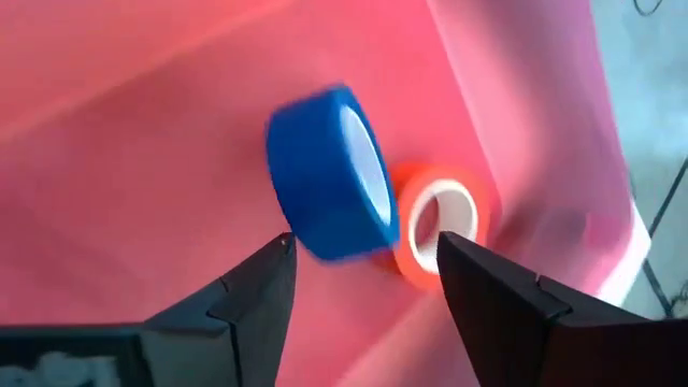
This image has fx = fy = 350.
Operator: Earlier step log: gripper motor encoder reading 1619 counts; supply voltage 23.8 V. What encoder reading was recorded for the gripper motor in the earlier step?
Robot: 1619 counts
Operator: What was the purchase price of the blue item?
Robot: The photo cannot show that.
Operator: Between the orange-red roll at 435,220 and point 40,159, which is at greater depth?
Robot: the orange-red roll at 435,220
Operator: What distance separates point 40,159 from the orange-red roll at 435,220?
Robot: 17.1 cm
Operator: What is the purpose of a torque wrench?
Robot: A torque wrench is used to tighten a fastener to a specified torque.
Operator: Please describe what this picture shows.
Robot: A dark two-fingered gripper is positioned over a pink container that holds a blue roll of tape and an orange roll of tape.
